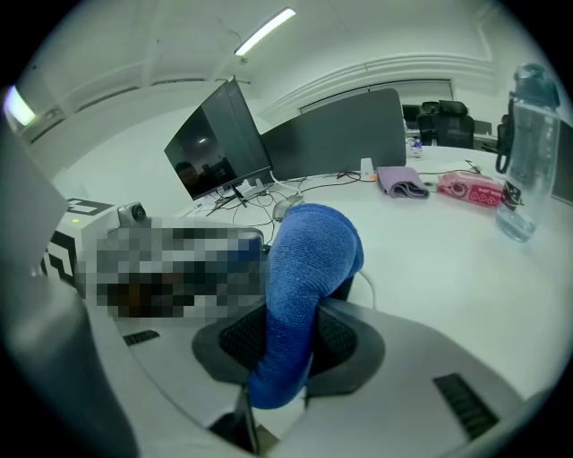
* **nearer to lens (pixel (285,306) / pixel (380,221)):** Pixel (285,306).
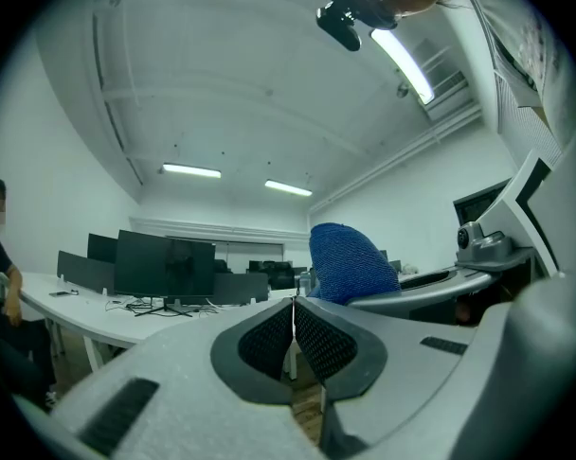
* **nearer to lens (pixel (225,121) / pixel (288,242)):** Pixel (225,121).
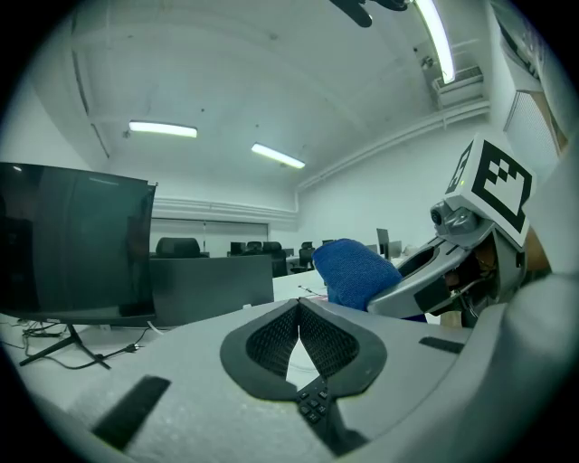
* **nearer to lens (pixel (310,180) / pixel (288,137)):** Pixel (288,137).
